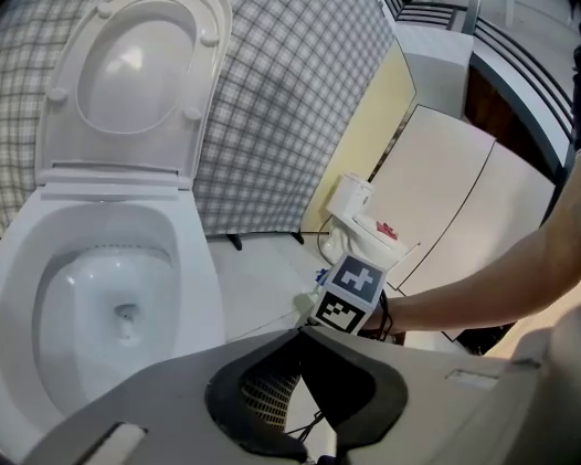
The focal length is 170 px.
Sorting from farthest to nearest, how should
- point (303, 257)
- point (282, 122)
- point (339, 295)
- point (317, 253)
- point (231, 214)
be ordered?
point (317, 253), point (303, 257), point (231, 214), point (282, 122), point (339, 295)

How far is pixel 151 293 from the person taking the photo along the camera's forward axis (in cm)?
31.7

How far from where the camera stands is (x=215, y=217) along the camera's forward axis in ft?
2.701

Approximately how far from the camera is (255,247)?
103.7 cm

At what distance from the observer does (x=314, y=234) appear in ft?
5.209

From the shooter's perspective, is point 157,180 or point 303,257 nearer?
point 157,180

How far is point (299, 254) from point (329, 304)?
3.319ft

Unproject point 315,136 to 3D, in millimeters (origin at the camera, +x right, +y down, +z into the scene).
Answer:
(142, -557, 890)

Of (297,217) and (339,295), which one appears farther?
(297,217)

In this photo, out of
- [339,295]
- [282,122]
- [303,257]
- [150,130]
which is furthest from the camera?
[303,257]

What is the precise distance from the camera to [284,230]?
1.251 m

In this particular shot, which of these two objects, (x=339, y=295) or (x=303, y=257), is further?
(x=303, y=257)

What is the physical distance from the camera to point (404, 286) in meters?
1.347

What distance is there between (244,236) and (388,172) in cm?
148.4

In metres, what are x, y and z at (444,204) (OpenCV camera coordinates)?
(1.365, -0.261, 1.168)

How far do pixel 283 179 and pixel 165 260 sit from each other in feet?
2.532

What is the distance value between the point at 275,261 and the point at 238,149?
650 millimetres

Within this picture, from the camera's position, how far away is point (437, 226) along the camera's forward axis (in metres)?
1.202

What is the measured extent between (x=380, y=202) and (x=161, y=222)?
5.700 ft

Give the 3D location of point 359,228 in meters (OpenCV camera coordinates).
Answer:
(0.458, -0.032, 1.064)

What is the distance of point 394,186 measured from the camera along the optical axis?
1.459 metres

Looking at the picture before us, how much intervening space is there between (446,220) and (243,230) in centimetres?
166.8

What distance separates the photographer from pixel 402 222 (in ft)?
4.630
